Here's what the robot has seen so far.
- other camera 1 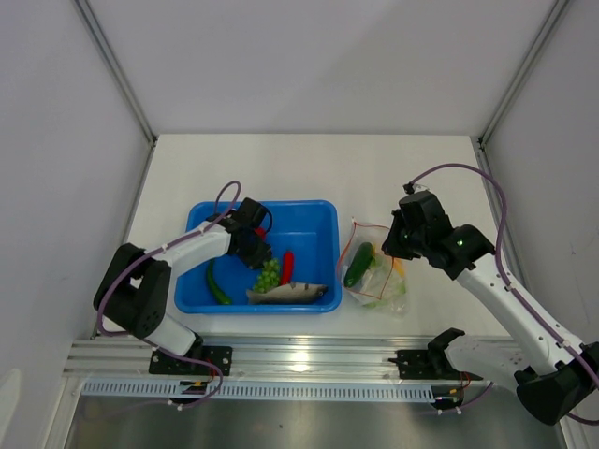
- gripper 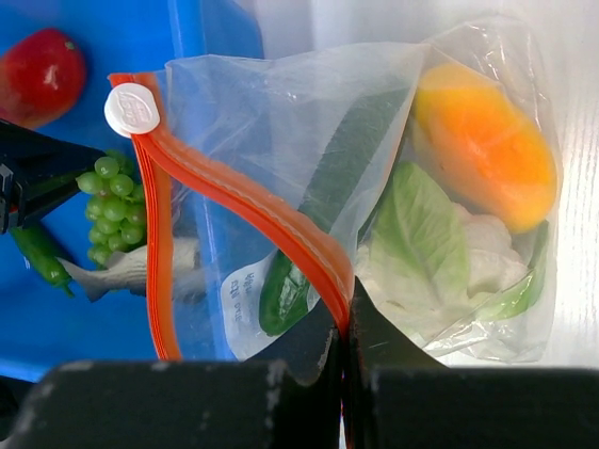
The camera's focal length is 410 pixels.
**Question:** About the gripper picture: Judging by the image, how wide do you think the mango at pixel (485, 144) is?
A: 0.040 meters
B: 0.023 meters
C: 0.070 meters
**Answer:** C: 0.070 meters

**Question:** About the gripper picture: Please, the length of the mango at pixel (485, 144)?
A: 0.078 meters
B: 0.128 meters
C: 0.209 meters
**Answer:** B: 0.128 meters

